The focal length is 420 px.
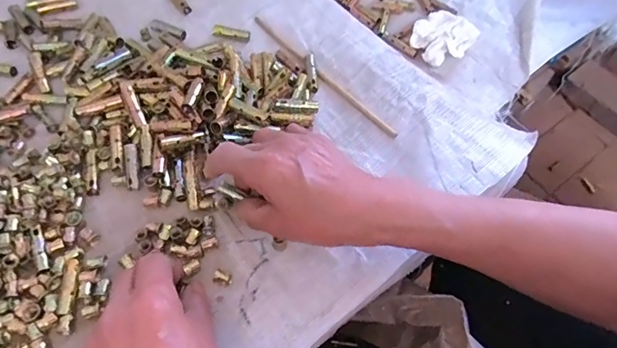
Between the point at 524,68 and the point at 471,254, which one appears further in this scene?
the point at 524,68

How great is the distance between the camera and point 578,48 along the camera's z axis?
0.549 meters

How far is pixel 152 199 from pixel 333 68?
22.5 cm

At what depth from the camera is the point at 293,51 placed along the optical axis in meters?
0.457

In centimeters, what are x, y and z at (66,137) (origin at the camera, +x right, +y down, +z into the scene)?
(-21.7, -3.2, 37.6)

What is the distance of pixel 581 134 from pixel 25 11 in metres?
1.186

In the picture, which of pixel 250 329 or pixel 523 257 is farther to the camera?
pixel 250 329

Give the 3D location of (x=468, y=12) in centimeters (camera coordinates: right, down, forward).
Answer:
(18.8, -18.9, 49.3)

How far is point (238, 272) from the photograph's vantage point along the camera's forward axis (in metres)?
0.328

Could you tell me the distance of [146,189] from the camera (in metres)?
0.364

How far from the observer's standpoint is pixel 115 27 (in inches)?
18.51

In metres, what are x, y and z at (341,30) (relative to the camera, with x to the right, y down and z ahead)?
(0.037, -0.160, 0.469)

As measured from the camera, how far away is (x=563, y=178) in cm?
100.5

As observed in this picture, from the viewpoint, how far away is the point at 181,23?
476 millimetres

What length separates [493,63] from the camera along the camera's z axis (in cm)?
46.7

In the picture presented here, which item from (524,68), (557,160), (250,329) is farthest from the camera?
(557,160)

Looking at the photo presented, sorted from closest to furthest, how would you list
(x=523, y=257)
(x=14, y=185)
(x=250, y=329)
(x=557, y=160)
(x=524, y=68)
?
(x=523, y=257), (x=250, y=329), (x=14, y=185), (x=524, y=68), (x=557, y=160)

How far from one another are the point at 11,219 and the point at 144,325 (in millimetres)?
170

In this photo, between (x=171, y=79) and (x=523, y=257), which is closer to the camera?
(x=523, y=257)

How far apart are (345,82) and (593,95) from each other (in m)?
0.961

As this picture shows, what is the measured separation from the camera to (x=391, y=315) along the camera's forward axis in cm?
46.6

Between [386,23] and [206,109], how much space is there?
0.254m

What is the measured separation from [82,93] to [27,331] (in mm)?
220
